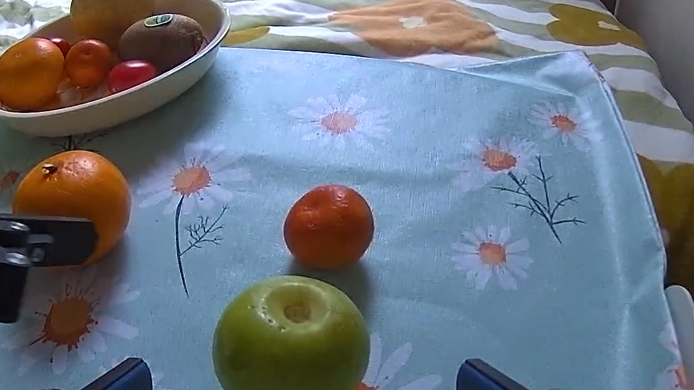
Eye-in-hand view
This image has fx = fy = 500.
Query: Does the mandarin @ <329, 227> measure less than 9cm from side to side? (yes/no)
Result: Yes.
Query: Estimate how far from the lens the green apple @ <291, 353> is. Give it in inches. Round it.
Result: Its depth is about 6in.
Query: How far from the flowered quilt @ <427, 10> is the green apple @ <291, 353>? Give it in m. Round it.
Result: I'd say 0.82m.
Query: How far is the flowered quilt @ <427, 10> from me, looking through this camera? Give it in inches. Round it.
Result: Somewhere near 31in.
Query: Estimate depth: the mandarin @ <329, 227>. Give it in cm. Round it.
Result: It's 20cm away.
